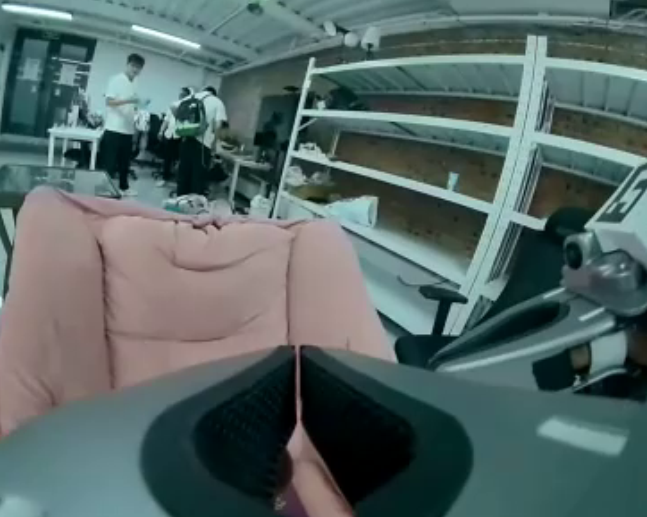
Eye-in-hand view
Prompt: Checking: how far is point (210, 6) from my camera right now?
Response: 2.62 m

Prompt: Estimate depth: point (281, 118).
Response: 2.95 m

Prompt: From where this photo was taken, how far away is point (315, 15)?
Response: 2.67 m

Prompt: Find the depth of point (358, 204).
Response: 2.01 m

